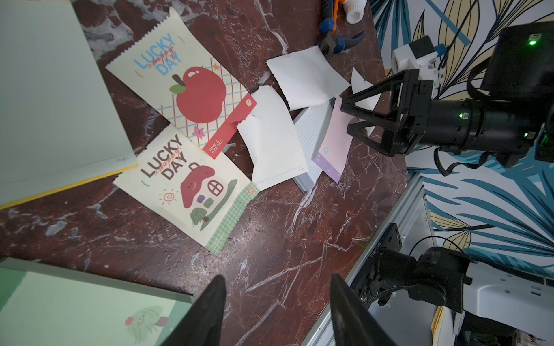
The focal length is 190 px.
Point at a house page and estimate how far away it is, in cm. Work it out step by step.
Pixel: (192, 185)
Endpoints: (143, 151), (239, 217)
Size in pixels = √((239 − 143)² + (217 − 151)²) = 116 px
Real size ≈ 12.2 cm
Depth = focal length × real size / size in pixels = 190 × 12.2 / 116 = 20.0 cm
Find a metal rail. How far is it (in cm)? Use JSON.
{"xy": [398, 210], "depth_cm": 51.0}
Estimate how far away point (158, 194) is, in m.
0.196
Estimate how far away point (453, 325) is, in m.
0.719
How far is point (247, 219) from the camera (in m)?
0.256
